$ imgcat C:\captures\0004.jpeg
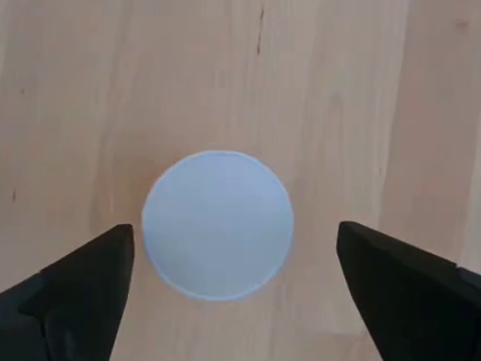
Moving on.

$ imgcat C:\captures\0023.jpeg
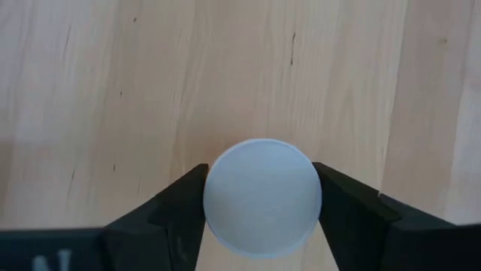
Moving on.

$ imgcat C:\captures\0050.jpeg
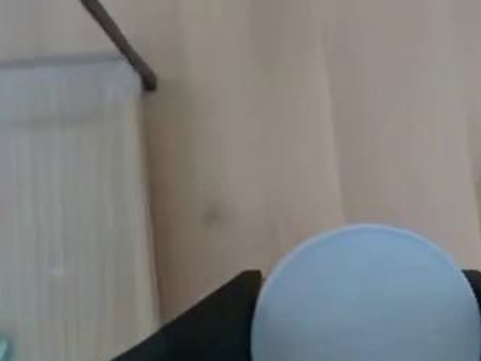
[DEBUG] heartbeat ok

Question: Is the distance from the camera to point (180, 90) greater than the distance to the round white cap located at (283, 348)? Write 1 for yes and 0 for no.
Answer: 1

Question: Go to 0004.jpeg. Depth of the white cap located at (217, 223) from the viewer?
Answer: Roughly 10.7 cm.

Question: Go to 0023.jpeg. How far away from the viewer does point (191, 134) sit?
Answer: I'd say 15.7 cm.

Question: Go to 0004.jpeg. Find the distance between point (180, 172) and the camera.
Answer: The depth is 10.6 cm.

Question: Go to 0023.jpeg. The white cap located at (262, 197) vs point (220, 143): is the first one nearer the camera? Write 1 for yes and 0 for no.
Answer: 1

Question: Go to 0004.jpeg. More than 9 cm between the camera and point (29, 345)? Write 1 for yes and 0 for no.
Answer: 0

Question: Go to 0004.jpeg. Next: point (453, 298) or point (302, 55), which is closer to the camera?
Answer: Point (453, 298) sits closer.

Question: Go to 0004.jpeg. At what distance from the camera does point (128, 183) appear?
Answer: Around 16.5 cm.

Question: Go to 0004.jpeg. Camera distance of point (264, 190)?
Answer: That's 10.8 cm.

